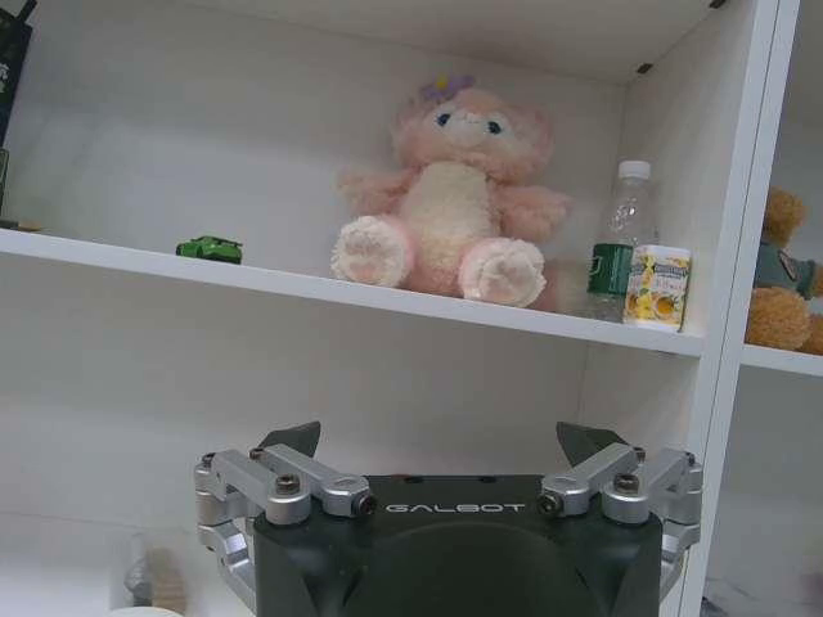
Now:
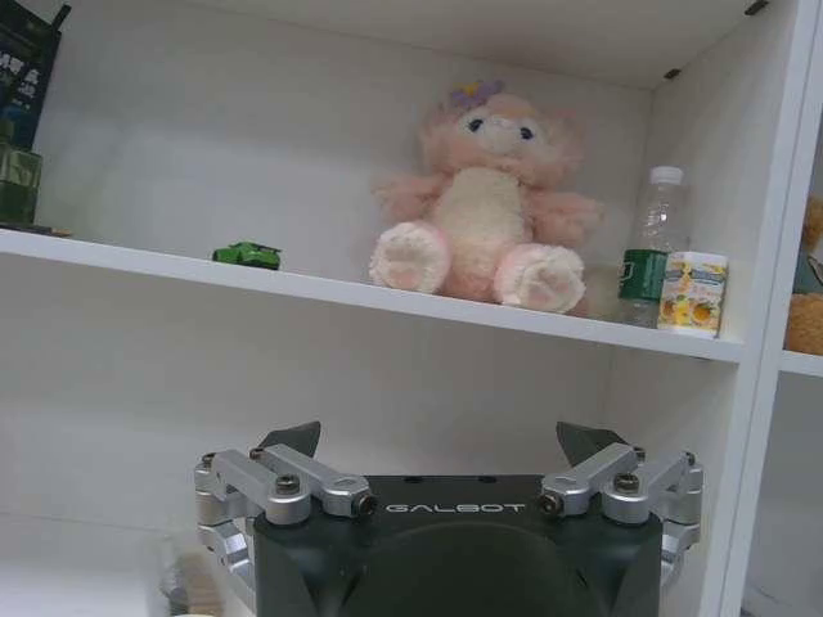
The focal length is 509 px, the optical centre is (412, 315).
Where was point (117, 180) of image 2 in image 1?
[88, 175]
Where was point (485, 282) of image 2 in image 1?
[450, 276]
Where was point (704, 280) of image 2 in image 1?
[667, 274]
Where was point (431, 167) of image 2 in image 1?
[400, 162]
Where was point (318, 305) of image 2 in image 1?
[290, 300]
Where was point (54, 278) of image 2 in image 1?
[25, 273]
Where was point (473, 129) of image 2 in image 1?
[442, 123]
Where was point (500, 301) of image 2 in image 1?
[463, 295]
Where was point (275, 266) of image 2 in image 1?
[237, 260]
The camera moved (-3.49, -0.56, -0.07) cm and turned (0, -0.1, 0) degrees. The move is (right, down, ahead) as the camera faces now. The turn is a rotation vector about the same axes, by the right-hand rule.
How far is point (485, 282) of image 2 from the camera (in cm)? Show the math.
In image 1: (450, 276)
Lens distortion: small
Corrected for the turn = (450, 276) rotated by (0, 0.1, 0) degrees = (451, 276)
Disparity in x = 451 - 485 = -34 px
Pixels from centre = 451 - 412 = 39 px
Depth = (focal length * move right - pixels from centre * move ahead) / disparity = (509 * (-3.49) - 39 * (-0.07)) / (-34) = (-1776.41 - (-2.73)) / (-34) = -1773.68 / (-34) = 52.2 cm
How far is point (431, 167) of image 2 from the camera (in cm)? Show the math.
In image 1: (400, 162)
Lens distortion: small
Corrected for the turn = (400, 162) rotated by (0, 0.1, 0) degrees = (401, 162)
Disparity in x = 401 - 431 = -30 px
Pixels from centre = 401 - 412 = -11 px
Depth = (focal length * move right - pixels from centre * move ahead) / disparity = (509 * (-3.49) - (-11) * (-0.07)) / (-30) = (-1776.41 - 0.77) / (-30) = -1777.18 / (-30) = 59.2 cm
